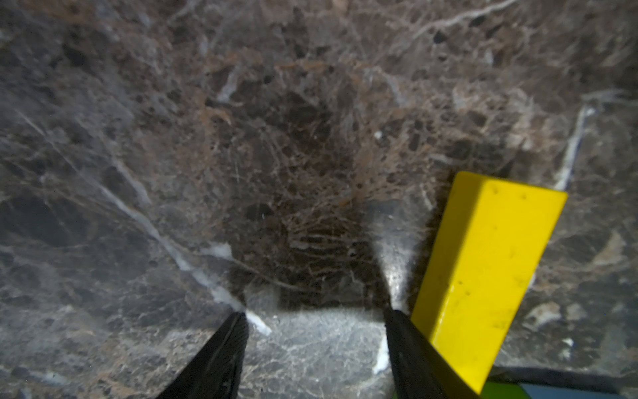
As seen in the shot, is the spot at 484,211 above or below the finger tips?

above

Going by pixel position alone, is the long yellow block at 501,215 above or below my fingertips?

above

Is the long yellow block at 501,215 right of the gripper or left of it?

right

